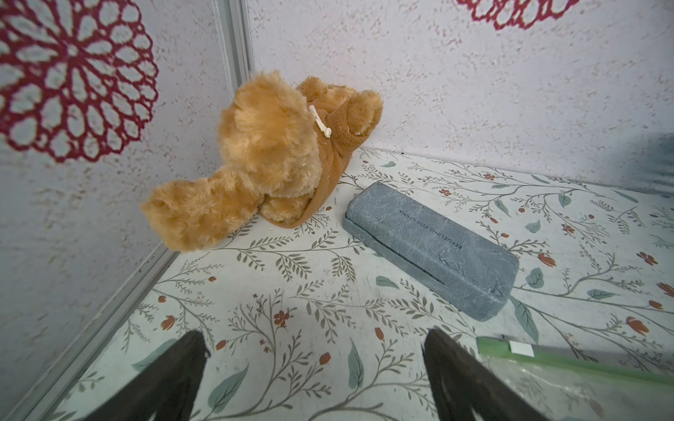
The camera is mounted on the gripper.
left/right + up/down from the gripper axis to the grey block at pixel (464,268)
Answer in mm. right 126 millimetres and down 49 millimetres
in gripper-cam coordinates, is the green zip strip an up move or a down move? down
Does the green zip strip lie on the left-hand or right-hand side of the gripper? right
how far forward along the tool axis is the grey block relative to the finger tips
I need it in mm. 100 millimetres
